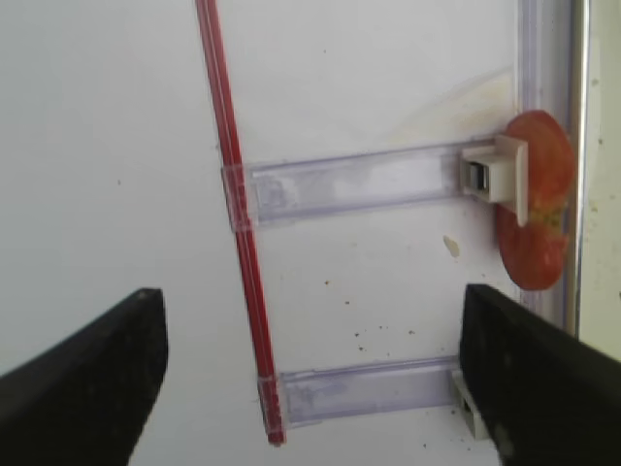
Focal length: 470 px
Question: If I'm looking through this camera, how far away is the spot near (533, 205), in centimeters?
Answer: 22.7

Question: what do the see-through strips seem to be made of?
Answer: clear plastic

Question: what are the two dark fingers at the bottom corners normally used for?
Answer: they're used for gripping and picking things up.

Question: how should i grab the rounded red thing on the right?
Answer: gently, without squeezing hard

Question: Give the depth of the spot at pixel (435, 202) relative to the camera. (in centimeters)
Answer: 27.7

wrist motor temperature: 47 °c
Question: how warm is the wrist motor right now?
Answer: the wrist motor is at 47 °c.

